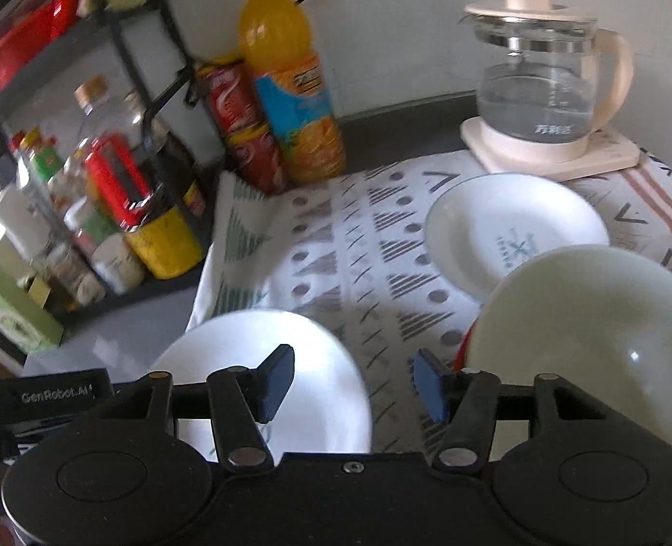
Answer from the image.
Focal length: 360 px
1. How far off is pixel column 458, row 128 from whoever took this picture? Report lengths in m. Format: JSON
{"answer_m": 0.47}
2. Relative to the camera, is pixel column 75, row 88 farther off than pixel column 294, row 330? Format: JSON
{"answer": true}
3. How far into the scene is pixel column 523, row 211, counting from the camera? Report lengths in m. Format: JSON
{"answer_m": 0.33}
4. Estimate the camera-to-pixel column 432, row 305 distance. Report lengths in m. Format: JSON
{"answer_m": 0.30}
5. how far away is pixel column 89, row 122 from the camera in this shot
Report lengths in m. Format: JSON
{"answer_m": 0.28}
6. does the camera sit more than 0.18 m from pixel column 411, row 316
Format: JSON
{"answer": true}
